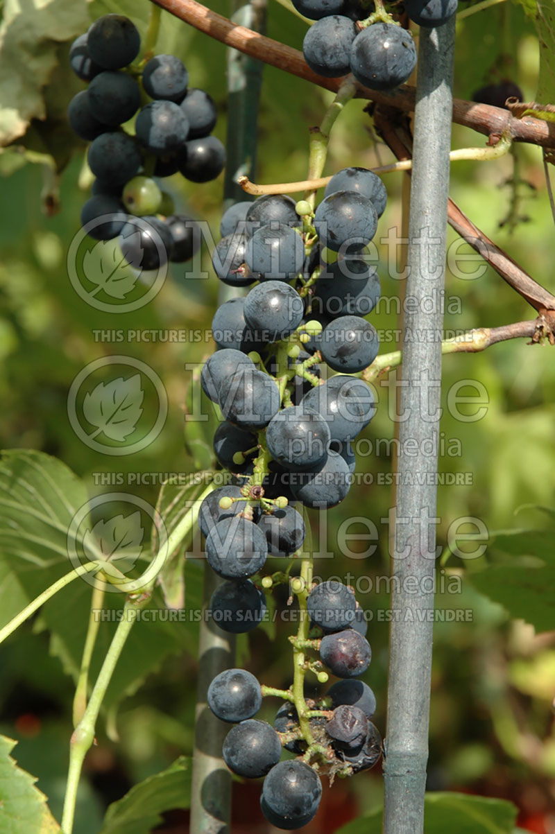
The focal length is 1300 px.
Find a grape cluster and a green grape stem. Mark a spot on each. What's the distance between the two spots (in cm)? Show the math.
Grape cluster: at (294, 463), depth ≈ 29.1 cm
Green grape stem: at (325, 135), depth ≈ 31.3 cm
Gap in the image plane ≈ 7.9 cm
Depth gap = 31.3 − 29.1 = 2.2 cm
Distance = √(gap in the image plane² + depth gap²) = √(7.9² + 2.2²) = 8.2 cm
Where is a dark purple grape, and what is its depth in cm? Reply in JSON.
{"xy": [343, 405], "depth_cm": 30.3}
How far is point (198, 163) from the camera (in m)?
0.396
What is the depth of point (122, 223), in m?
0.391
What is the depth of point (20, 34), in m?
0.415
